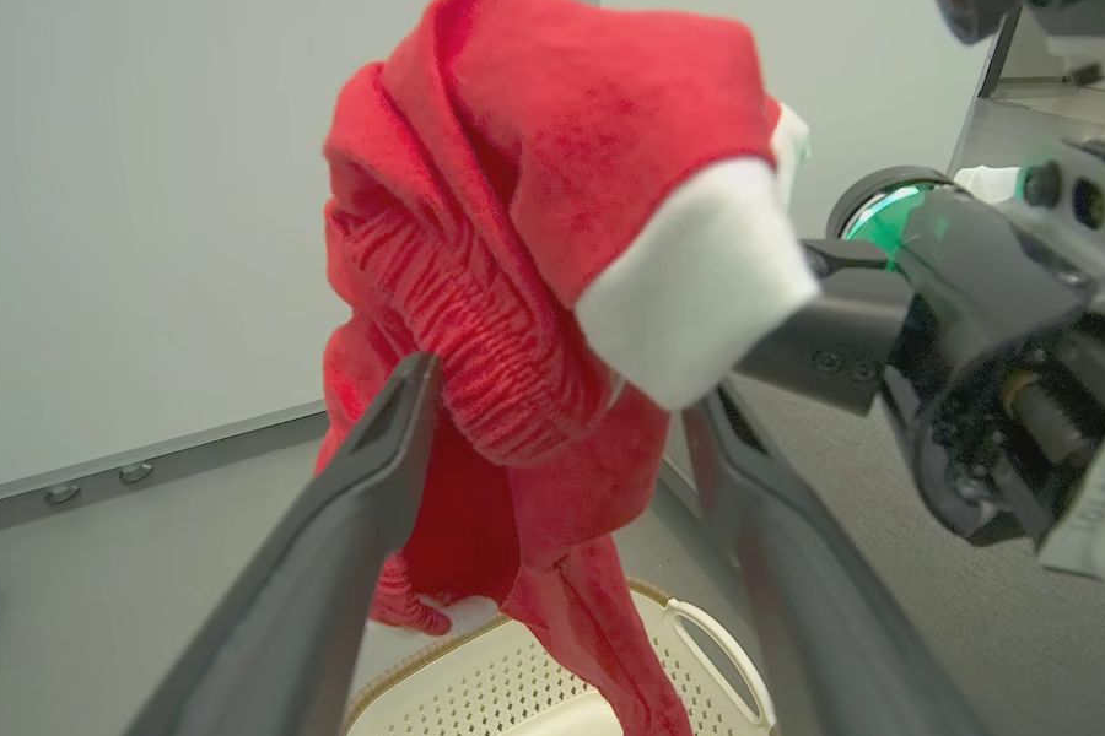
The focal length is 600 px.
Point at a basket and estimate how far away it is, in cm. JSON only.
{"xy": [478, 726], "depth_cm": 51.4}
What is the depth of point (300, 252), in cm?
72.5
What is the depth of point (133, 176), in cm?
60.5
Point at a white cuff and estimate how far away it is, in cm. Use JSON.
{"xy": [707, 282], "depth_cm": 7.5}
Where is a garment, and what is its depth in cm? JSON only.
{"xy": [560, 233], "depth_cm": 8.4}
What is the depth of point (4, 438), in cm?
65.8
